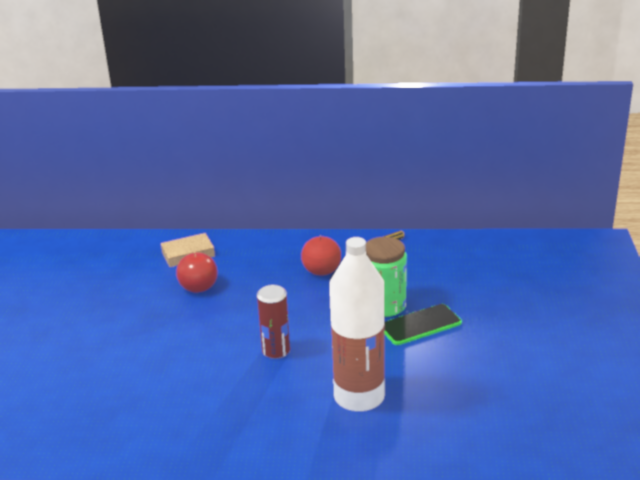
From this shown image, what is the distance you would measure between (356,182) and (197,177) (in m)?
0.386

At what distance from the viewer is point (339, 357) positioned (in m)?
1.547

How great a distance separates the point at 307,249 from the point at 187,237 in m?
0.304

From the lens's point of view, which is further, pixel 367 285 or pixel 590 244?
pixel 590 244

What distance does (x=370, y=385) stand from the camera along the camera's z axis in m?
1.565

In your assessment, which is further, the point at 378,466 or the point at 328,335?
the point at 328,335

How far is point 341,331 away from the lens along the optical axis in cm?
151.4

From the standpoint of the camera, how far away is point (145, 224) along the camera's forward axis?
2333mm

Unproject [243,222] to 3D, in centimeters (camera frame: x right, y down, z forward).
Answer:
(-19.0, -4.4, 231.2)

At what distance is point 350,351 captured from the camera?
1526mm

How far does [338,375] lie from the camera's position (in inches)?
61.87

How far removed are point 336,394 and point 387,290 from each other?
26.6cm

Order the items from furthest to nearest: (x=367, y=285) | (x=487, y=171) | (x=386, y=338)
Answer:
(x=487, y=171)
(x=386, y=338)
(x=367, y=285)

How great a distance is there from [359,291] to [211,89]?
33.42 inches

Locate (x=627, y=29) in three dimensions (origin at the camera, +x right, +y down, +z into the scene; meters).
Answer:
(1.354, -0.927, 4.093)

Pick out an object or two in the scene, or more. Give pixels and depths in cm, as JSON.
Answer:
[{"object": "box", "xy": [186, 247], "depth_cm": 202.7}, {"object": "phone", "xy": [420, 324], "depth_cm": 178.1}]

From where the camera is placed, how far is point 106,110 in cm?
217.8

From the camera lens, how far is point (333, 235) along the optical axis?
2.095 meters
